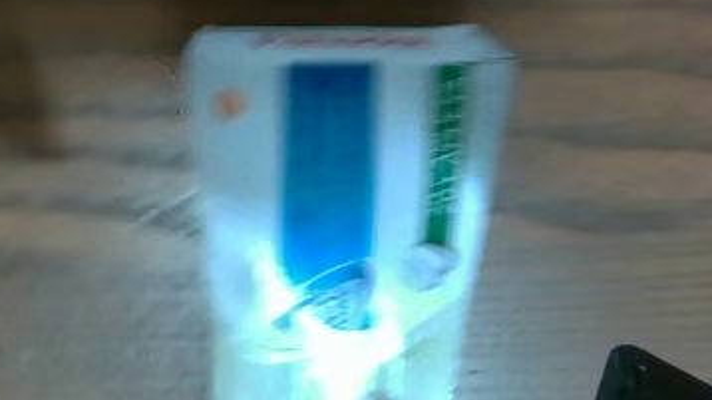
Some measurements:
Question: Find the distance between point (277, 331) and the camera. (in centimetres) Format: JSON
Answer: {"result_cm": 11.1}

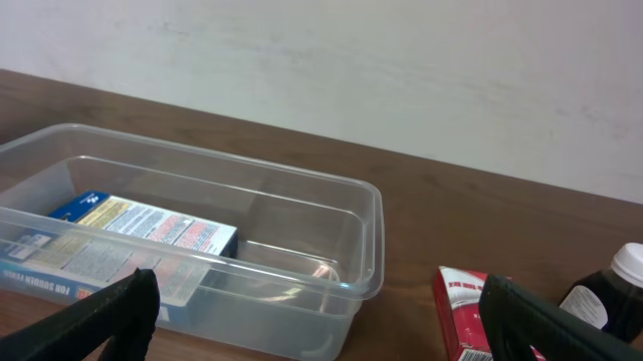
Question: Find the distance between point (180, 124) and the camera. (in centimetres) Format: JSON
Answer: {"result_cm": 58.0}

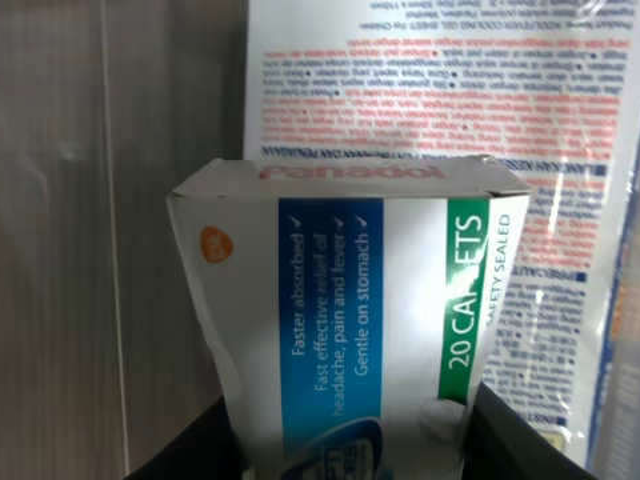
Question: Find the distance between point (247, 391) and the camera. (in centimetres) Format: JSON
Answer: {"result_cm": 6.7}

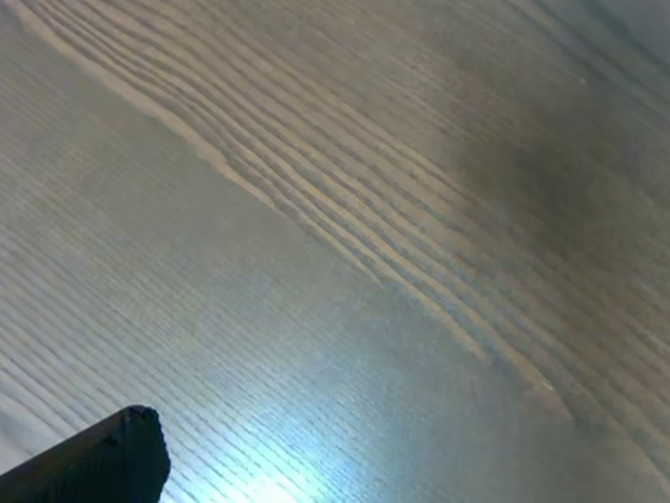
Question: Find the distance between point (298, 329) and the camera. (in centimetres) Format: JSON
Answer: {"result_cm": 33.4}

